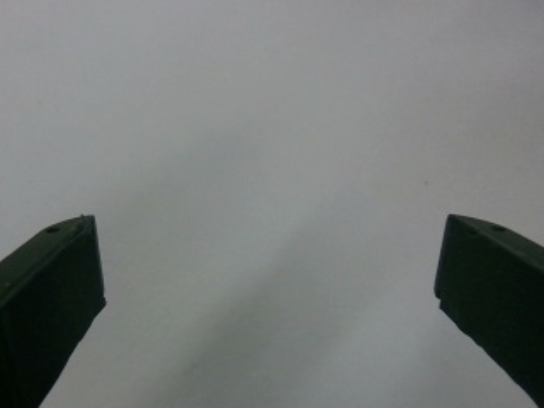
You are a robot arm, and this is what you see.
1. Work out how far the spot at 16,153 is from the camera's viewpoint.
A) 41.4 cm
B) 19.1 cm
B
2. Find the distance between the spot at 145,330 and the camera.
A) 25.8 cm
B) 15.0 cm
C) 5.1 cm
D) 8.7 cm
B
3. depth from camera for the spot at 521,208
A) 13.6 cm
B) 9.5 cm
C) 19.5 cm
C
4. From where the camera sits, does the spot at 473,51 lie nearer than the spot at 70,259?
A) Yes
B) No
B
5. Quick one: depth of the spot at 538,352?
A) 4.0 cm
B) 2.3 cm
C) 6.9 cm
C
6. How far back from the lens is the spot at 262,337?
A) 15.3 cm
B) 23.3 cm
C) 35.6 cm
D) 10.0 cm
A
